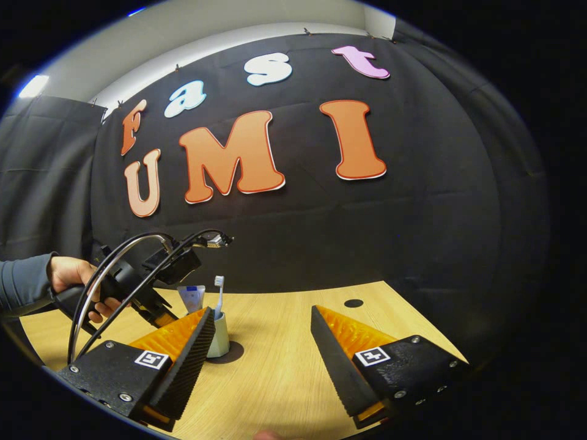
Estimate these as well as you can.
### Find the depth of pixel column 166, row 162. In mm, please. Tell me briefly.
From the lens, pixel column 166, row 162 is about 623 mm away.

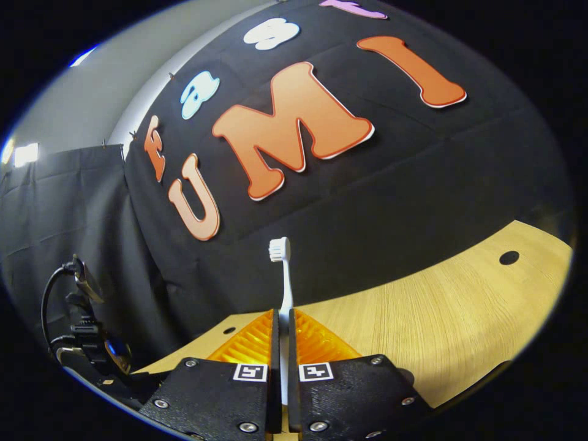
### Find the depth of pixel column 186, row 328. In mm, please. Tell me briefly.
From the lens, pixel column 186, row 328 is about 854 mm away.

